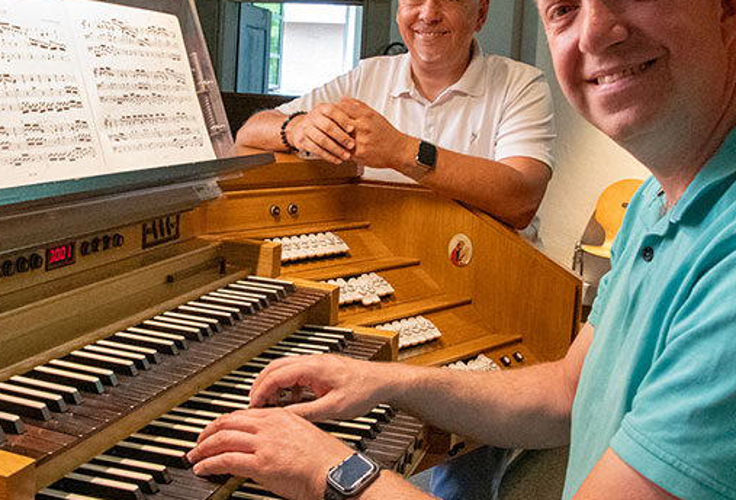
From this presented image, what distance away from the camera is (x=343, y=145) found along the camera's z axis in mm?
2780

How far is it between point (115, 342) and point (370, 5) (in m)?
4.93

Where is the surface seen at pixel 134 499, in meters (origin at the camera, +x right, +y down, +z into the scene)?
(-0.31, 0.33, 1.24)

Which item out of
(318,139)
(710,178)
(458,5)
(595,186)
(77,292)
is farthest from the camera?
(595,186)

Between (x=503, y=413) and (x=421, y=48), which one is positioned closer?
(x=503, y=413)

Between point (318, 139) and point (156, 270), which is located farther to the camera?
point (318, 139)

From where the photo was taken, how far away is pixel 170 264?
197 centimetres

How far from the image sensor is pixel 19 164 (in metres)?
1.40

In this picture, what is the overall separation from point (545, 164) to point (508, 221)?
293 mm

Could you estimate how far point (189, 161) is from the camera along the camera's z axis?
6.09 feet

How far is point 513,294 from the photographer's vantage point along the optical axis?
2.87 meters

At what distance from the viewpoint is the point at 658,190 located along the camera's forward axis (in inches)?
57.1

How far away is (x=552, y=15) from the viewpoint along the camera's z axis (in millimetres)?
1333

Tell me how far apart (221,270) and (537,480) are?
2.01 meters

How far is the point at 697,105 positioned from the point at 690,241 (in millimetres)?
185

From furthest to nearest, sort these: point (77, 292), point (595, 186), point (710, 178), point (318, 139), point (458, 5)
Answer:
1. point (595, 186)
2. point (458, 5)
3. point (318, 139)
4. point (77, 292)
5. point (710, 178)

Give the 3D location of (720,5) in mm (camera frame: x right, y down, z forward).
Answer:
(456, -319, 1250)

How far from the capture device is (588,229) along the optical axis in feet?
19.3

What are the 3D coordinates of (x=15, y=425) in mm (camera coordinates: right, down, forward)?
(-469, 234, 1242)

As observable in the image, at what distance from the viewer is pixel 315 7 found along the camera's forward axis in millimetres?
6401

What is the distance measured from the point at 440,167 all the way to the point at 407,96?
2.26ft

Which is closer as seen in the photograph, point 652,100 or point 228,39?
point 652,100

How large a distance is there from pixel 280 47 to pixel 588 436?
18.4 feet
